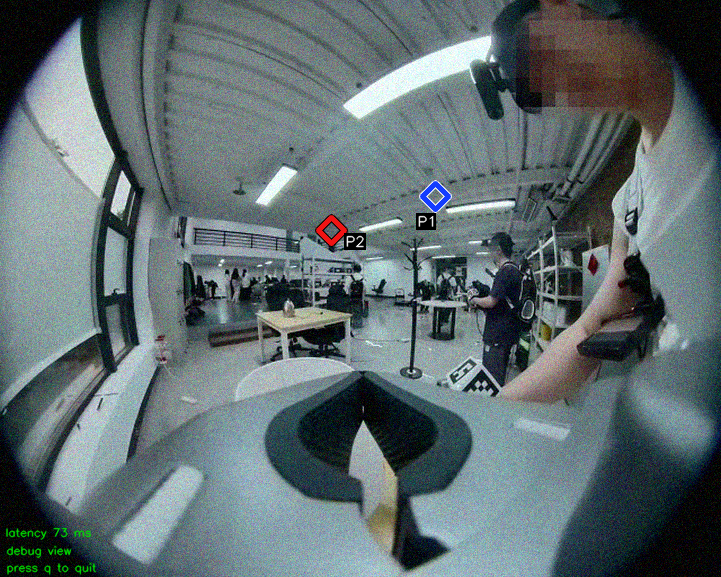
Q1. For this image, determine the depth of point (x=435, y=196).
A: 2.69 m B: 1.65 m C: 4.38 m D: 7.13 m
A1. A

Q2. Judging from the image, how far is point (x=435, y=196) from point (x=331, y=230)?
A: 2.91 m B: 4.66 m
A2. A

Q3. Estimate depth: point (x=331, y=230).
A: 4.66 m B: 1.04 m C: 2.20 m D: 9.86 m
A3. A

